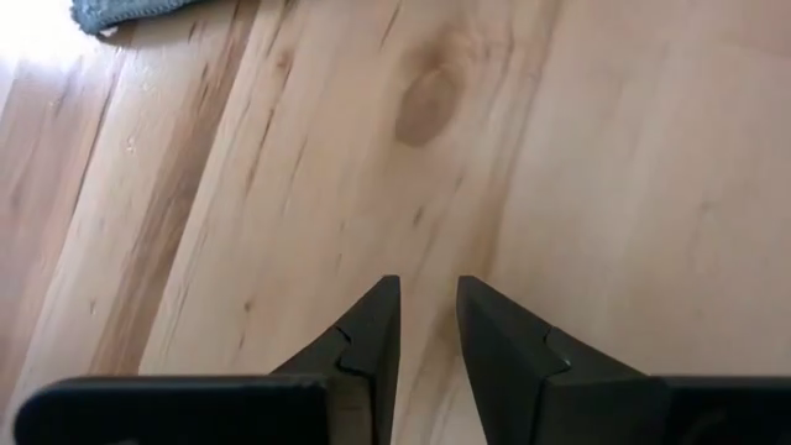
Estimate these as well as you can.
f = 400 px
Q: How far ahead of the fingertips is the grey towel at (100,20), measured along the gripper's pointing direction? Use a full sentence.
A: The remaining forward travel before the fingers are even with the grey towel at (100,20) is 5.9 centimeters.
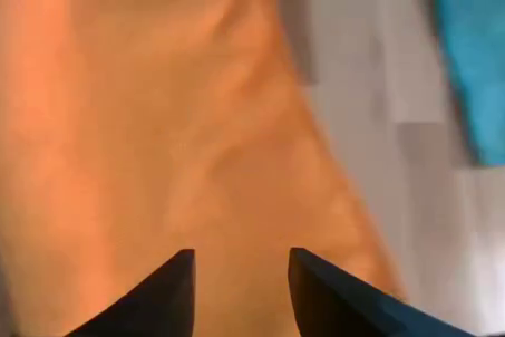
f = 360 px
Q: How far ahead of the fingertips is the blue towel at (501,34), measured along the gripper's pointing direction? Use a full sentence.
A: The remaining forward travel before the fingers are even with the blue towel at (501,34) is 13.5 centimeters.
